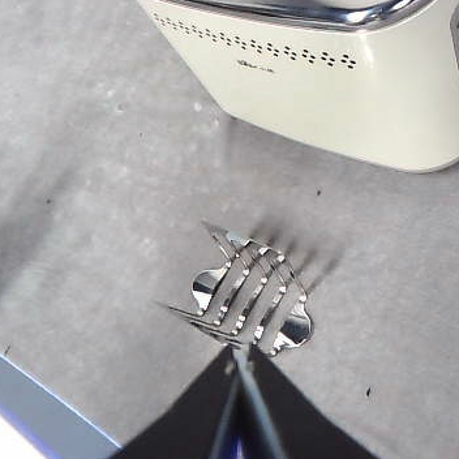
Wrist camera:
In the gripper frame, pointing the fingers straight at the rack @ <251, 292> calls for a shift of 0.8cm to the right and 13.2cm down.
